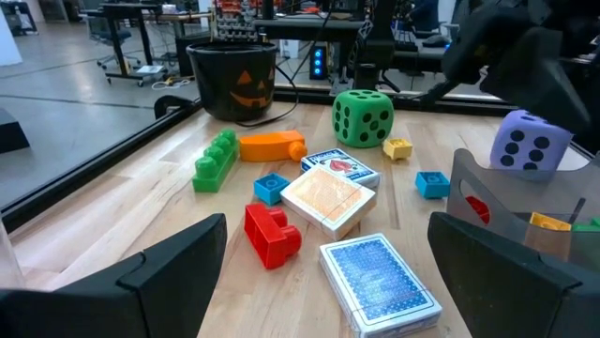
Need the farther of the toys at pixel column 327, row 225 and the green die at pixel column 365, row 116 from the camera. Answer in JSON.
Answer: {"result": "green die"}
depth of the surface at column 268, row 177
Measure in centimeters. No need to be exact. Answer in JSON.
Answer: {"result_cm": 39}
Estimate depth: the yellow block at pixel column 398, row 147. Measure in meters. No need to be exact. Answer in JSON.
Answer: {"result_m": 0.47}
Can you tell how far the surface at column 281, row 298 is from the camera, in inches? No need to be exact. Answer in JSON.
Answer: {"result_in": 10}
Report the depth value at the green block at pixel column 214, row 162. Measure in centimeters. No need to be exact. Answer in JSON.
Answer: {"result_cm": 39}
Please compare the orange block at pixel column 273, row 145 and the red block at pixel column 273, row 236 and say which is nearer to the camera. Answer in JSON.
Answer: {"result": "red block"}
